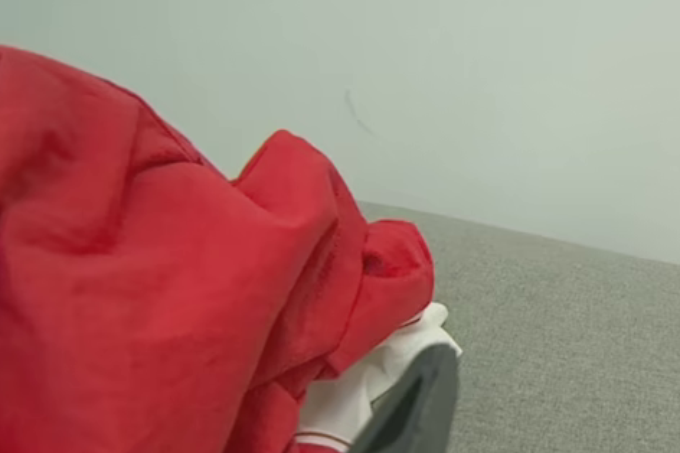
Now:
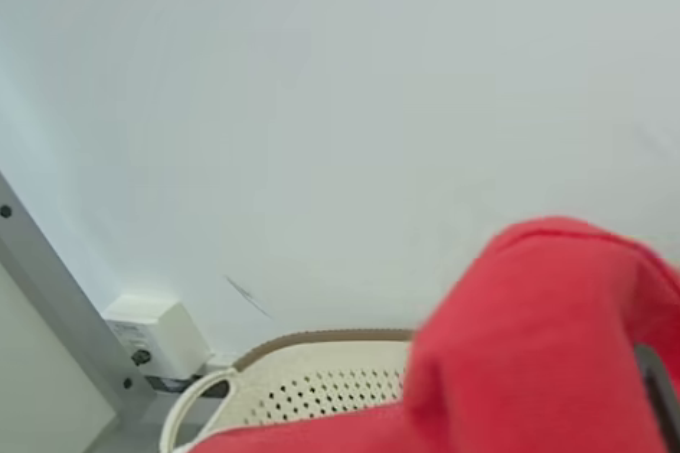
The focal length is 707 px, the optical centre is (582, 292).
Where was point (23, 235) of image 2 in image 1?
out of view
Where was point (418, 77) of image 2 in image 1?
[164, 19]
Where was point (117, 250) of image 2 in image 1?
out of view
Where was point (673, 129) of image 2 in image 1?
[369, 106]
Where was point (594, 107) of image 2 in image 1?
[309, 76]
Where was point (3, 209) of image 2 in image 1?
out of view
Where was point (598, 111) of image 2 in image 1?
[312, 80]
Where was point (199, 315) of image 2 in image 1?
out of view
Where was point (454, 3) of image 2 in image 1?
out of view
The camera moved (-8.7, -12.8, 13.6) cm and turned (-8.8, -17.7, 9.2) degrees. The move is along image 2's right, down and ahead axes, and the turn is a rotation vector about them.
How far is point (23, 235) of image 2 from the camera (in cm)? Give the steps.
Same point in image 1: out of view, so can't triangulate
Depth ~ 62.7 cm
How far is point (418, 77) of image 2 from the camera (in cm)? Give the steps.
Same point in image 1: (164, 19)
Lens distortion: small
Without the rotation = (164, 19) rotated by (8.8, 17.7, -9.2) degrees = (362, -18)
Parallax in y = -18 - 77 = -95 px
Pixels from centre = -18 - 292 = -310 px
Depth = (focal length * move down - pixels from centre * move ahead) / parallax = (707 * (-12.8) - (-310) * 13.6) / (-95) = (-9049.6 - (-4216)) / (-95) = -4833.6 / (-95) = 50.9 cm
